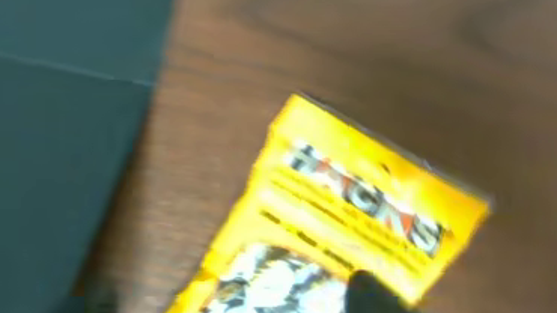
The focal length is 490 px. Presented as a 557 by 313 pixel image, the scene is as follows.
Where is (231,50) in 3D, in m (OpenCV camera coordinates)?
(-0.029, -0.063, 0.286)

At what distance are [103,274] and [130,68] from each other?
11.9 centimetres

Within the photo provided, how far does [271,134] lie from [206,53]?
0.06m

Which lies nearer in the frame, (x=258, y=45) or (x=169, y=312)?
(x=169, y=312)

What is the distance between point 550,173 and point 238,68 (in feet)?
0.60

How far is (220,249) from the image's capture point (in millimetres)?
253

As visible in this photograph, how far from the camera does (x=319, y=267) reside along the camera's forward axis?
24.3 centimetres

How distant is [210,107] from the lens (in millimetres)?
280

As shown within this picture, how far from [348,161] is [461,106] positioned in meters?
0.08

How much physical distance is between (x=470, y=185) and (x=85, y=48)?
9.24 inches

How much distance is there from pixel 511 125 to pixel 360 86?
8.6 cm

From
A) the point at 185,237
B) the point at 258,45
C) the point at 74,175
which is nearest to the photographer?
the point at 74,175

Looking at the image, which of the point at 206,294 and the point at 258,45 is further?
the point at 258,45

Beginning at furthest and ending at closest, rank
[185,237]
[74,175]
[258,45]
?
[258,45], [185,237], [74,175]

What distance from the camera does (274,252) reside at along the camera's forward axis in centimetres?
24.6

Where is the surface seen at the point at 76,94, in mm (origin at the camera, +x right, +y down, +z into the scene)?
(-117, -36, 268)

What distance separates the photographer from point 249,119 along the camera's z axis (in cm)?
28.0

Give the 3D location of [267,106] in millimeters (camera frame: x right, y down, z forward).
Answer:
(-7, -29, 282)

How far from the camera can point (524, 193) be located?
0.28m

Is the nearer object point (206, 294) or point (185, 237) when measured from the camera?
point (206, 294)

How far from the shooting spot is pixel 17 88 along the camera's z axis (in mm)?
265

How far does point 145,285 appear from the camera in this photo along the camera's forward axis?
0.860ft

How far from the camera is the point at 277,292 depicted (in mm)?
241
